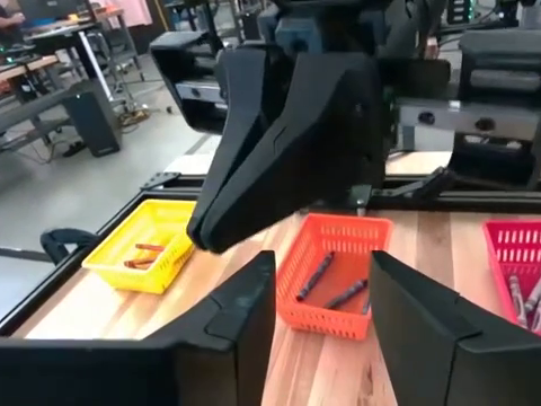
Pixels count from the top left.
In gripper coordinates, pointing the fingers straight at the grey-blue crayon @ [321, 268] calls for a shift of 0.02 metres right and 0.18 metres down.
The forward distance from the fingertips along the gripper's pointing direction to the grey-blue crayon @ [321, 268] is 0.31 metres.
